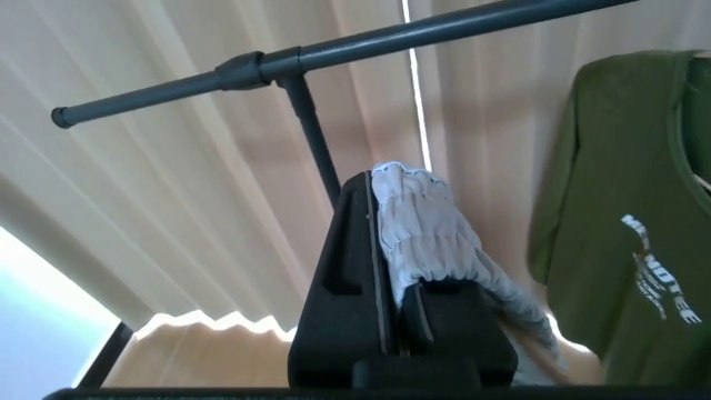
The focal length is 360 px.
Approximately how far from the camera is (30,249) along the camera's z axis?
1.14m

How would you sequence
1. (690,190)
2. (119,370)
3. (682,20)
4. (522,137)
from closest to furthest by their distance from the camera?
(690,190) → (682,20) → (522,137) → (119,370)

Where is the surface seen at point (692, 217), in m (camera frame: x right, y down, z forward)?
(0.392, 0.022, 0.407)

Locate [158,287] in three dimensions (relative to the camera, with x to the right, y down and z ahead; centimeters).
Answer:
(-73.1, 33.6, 134.8)

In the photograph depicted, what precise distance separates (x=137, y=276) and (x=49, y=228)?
0.32 m

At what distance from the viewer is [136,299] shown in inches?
57.55

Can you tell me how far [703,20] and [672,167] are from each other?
10.63 inches

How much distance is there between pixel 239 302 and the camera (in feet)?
4.38

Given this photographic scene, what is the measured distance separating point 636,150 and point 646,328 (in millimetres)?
288

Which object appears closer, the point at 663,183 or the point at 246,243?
the point at 663,183

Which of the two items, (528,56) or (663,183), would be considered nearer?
(663,183)

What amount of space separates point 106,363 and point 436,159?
1.60m

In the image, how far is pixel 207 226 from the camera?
3.378 ft

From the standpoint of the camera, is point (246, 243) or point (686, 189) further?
point (246, 243)

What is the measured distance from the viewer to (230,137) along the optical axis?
2.585 ft

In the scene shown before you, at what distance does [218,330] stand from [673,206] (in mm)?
1509

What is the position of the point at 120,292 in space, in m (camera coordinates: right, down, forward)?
(-0.906, 0.370, 1.394)

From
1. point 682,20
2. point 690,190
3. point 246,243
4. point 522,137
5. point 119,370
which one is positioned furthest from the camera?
point 119,370

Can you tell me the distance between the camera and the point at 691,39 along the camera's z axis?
0.52 meters

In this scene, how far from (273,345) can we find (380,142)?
0.98 meters

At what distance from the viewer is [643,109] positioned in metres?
0.41

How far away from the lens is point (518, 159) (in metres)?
0.72

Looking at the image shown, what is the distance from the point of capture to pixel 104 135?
82.6cm
